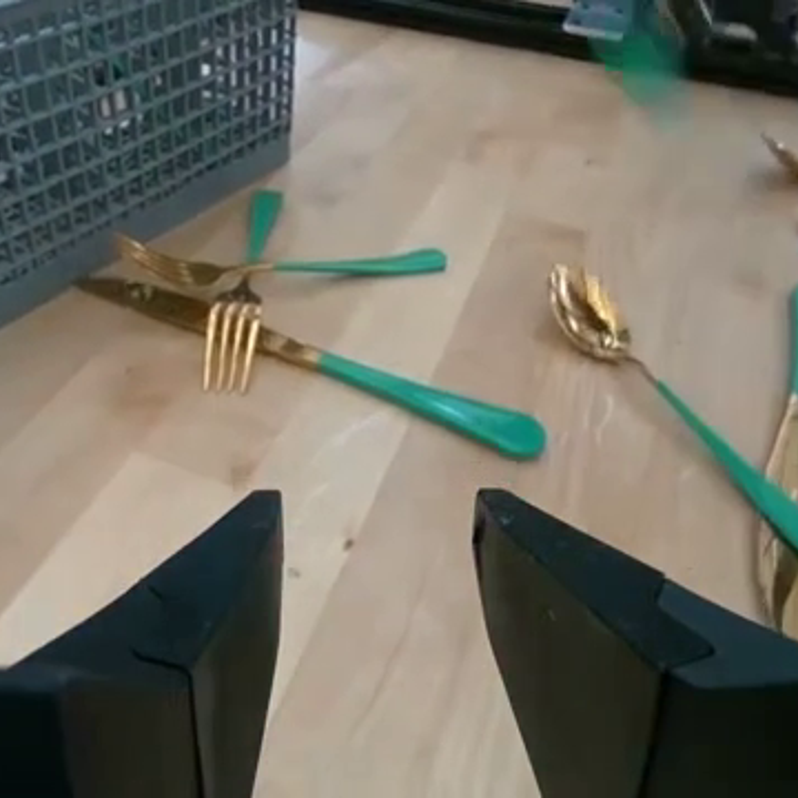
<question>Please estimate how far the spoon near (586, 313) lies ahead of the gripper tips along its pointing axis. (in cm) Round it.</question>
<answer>23 cm</answer>
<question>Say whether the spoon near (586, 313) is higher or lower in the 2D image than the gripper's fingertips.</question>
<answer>higher</answer>
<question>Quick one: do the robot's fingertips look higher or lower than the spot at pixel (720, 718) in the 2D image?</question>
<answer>higher</answer>
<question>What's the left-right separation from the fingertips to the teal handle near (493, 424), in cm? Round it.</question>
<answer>right by 6 cm</answer>
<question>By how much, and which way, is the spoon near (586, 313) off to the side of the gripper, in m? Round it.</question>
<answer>right by 0.12 m</answer>
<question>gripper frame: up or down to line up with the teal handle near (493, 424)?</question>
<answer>down</answer>
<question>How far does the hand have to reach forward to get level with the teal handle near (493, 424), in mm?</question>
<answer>170 mm</answer>
